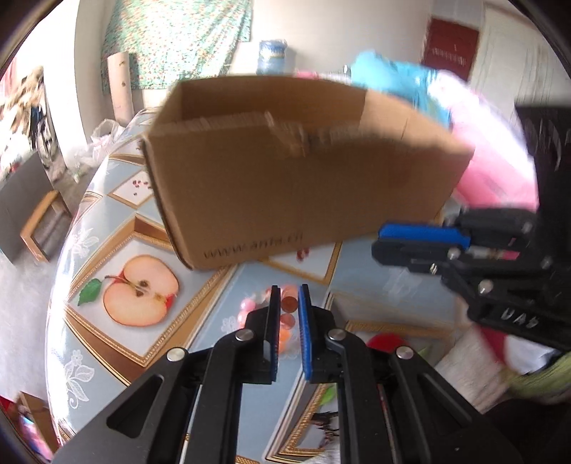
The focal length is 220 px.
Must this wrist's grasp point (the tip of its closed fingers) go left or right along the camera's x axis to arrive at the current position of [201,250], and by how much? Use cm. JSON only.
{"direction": "left", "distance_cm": 5.9}

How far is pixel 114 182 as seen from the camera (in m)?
0.224

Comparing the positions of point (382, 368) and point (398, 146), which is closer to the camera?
point (382, 368)

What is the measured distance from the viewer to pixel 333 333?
3.06 inches

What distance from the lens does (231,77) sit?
8.79 inches

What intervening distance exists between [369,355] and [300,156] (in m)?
0.100

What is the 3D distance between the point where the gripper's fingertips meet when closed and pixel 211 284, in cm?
6.5

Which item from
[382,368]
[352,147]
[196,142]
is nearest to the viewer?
[382,368]

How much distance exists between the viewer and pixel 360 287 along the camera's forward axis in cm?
17.5

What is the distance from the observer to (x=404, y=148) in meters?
0.129

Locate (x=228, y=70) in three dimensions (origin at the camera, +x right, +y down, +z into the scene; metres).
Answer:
(-0.521, -1.548, 1.503)

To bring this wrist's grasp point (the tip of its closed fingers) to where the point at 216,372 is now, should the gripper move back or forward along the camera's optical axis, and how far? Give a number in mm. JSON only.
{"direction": "back", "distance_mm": 73}

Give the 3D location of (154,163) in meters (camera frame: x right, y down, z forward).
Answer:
(-0.063, -0.037, 0.088)

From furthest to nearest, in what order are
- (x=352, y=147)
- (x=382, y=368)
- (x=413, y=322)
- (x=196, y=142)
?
(x=413, y=322) → (x=352, y=147) → (x=196, y=142) → (x=382, y=368)

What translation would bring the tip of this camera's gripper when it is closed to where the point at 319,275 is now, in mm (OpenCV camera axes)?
(28, -6, 48)

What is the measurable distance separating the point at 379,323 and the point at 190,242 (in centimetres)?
15.3

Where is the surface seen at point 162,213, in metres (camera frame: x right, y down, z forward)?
(-0.073, -0.016, 0.114)

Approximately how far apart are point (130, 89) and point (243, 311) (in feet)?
6.711

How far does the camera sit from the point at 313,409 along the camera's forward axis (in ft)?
0.362

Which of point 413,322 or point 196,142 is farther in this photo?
point 413,322

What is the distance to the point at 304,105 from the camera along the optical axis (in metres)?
0.286

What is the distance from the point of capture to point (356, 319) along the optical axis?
0.156 m

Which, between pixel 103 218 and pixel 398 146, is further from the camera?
pixel 103 218

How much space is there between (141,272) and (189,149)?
0.122 m

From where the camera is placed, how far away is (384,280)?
18.2cm

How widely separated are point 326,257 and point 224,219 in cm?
9.9

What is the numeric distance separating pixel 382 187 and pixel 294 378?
152mm
